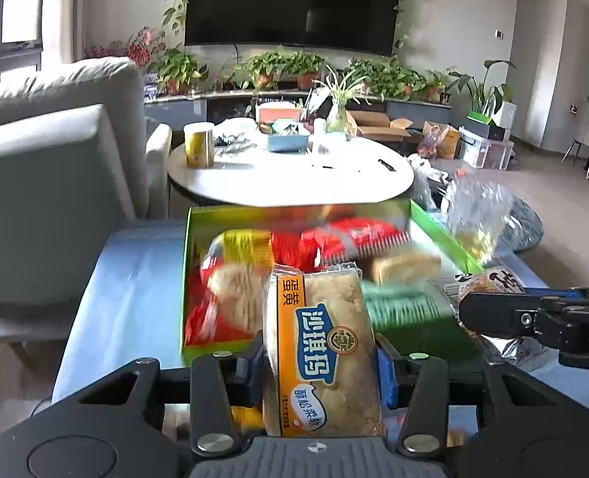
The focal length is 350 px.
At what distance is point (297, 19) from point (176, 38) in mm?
847

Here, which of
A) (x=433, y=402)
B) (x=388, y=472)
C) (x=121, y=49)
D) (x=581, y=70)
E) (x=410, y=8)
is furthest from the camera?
(x=581, y=70)

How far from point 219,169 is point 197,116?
4.805 feet

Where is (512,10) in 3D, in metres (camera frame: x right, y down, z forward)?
(2.079, -2.319, 2.430)

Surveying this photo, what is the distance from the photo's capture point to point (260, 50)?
2.260 metres

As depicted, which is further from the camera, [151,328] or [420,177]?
[420,177]

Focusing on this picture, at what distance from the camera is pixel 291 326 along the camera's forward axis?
12.4 centimetres

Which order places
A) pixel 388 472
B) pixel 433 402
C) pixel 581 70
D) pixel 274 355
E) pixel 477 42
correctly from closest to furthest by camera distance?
pixel 388 472, pixel 433 402, pixel 274 355, pixel 477 42, pixel 581 70

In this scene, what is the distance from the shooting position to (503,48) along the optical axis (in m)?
2.644

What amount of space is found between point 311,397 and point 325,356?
16mm

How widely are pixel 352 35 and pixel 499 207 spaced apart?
2459 millimetres

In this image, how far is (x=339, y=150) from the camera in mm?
1142

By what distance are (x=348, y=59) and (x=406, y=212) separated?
2.428 m

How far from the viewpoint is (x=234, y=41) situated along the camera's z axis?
2.158 metres

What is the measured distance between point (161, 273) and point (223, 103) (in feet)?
6.879

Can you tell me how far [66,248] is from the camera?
1.834ft

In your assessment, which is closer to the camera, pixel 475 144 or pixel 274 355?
pixel 274 355

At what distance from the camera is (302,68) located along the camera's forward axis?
2.272 m

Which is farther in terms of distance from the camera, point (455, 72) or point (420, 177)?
point (455, 72)

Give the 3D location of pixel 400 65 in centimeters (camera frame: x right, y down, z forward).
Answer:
(83.8, -143.3, 254.5)

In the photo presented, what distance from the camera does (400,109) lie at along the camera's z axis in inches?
98.82

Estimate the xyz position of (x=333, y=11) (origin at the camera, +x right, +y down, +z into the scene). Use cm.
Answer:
(25.2, -167.0, 218.0)

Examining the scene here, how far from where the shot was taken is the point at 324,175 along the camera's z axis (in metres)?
0.934
